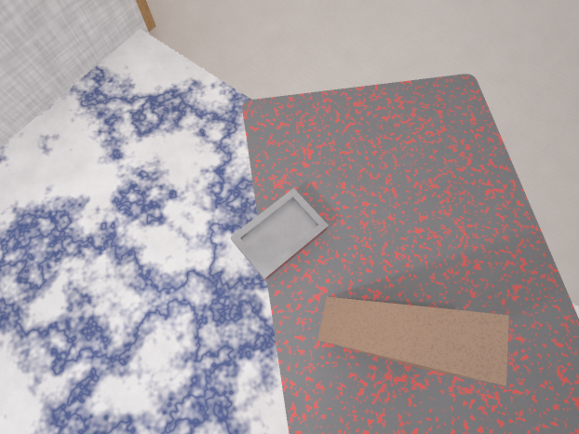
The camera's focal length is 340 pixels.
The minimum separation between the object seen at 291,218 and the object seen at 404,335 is 59 millimeters.
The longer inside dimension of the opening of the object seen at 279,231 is 80 millimeters.
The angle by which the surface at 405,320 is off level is 50°.
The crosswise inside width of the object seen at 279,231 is 46 millimeters.
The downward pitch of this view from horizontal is 70°.
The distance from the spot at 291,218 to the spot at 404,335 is 177 millimeters.
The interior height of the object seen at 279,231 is 8 millimeters.
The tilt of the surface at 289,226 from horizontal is 0°.
